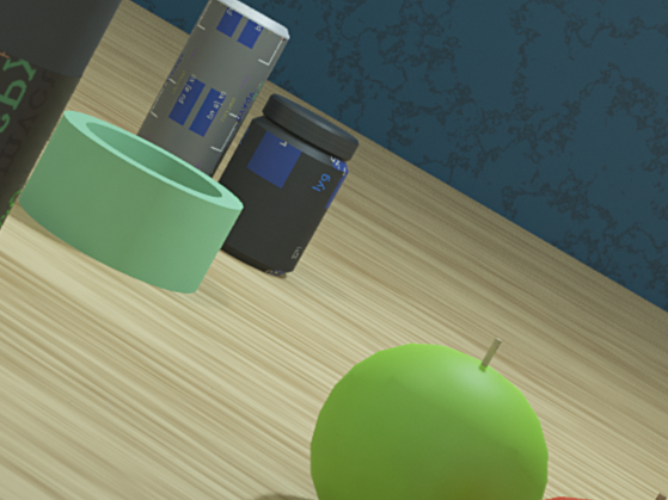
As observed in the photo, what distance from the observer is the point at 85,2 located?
0.26 meters

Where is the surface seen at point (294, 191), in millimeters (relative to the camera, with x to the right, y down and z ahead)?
(-23, -35, 845)

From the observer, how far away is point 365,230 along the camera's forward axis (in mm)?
1328

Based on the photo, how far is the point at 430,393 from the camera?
1.481ft

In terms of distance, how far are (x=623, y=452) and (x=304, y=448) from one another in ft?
1.41

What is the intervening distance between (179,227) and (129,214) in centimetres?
2.5

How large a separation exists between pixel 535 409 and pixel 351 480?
478 millimetres

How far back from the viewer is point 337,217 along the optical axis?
4.301ft

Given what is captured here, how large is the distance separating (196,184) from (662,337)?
1.39 meters

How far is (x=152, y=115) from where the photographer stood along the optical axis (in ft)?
2.81

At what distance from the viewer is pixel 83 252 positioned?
26.30 inches

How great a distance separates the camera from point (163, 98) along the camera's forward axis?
855 millimetres

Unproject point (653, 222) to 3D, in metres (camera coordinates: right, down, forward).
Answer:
(0.589, -0.051, 2.608)

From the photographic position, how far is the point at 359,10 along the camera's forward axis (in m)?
2.74
